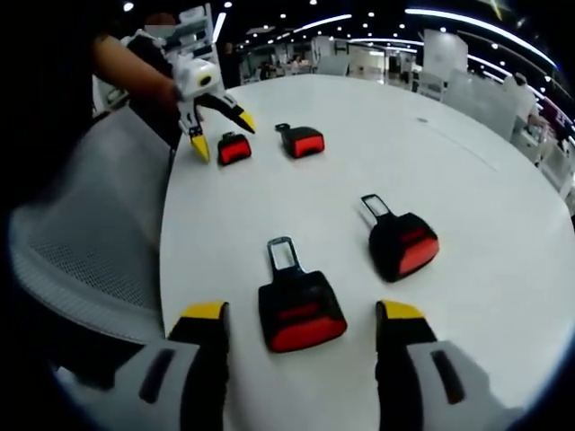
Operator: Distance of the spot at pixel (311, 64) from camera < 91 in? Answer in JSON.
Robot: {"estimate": false}
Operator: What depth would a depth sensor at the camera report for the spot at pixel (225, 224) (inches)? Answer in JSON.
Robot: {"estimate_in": 7.5}
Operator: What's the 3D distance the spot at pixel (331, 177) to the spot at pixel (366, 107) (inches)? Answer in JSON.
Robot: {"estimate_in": 15.5}
